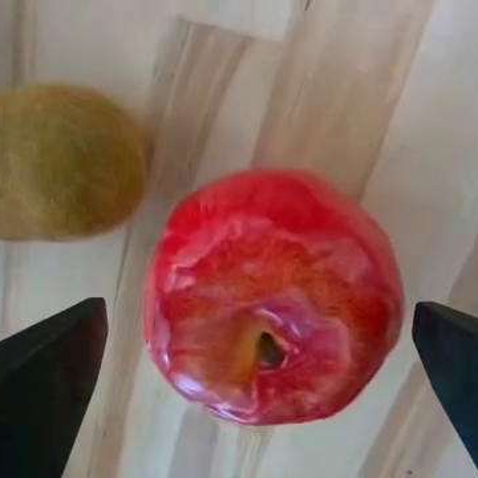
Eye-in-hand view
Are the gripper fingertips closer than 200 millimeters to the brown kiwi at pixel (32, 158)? Yes.
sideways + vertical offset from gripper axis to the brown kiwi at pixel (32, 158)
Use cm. left 6.6 and up 3.6
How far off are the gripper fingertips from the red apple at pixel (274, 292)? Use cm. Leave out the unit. 0.8
